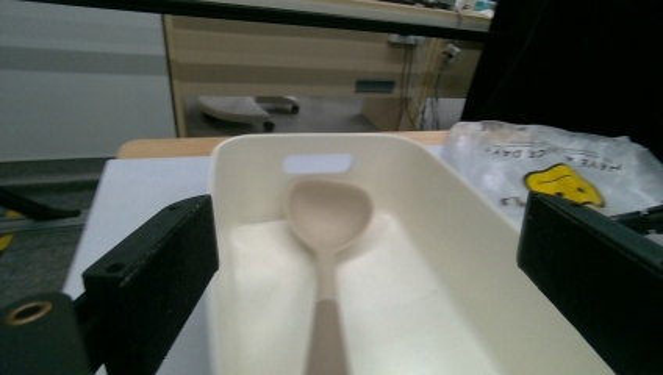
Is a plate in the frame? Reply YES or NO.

NO.

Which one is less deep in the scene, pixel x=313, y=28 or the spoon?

The spoon.

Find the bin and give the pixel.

x=437, y=167

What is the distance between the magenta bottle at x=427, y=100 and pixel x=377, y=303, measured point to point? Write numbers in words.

Can't see any magenta bottle.

